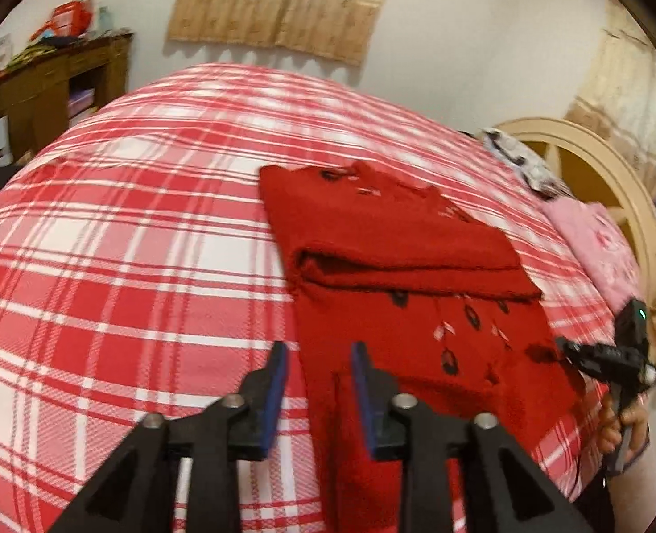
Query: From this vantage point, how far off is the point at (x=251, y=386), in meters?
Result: 0.085 meters
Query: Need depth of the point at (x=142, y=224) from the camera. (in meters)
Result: 0.196 meters
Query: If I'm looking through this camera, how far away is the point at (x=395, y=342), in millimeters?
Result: 196 millimeters
